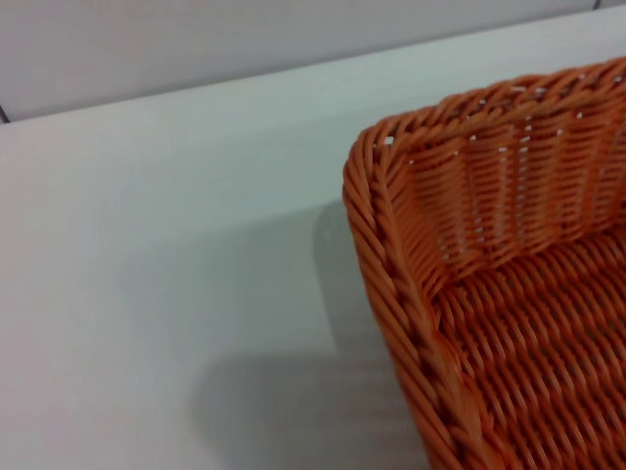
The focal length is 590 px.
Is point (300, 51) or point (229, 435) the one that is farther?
point (300, 51)

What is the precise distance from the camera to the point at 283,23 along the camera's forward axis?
412 mm

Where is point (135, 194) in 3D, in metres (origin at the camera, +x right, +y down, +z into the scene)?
(-0.111, -0.028, 0.389)

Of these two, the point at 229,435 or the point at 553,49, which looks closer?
the point at 229,435

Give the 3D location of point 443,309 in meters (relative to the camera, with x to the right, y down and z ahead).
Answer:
(0.075, 0.040, 0.329)

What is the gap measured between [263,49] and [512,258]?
0.223 metres

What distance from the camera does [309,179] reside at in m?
0.392

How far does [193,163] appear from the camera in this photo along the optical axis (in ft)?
1.323

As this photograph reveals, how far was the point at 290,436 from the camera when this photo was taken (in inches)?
11.61

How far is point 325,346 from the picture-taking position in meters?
0.324

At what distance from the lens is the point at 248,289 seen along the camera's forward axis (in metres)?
0.345

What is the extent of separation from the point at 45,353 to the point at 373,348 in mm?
177

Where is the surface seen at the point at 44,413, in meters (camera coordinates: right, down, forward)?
(-0.132, 0.089, 0.304)

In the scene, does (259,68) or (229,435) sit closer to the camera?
(229,435)

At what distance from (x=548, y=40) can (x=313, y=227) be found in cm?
24.9

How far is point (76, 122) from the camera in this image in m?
0.428

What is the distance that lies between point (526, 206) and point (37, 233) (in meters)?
0.291

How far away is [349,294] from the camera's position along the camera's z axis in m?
0.343

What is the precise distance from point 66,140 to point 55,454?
220mm

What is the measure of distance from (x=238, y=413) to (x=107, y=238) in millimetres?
142

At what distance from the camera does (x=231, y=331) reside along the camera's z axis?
0.329 meters
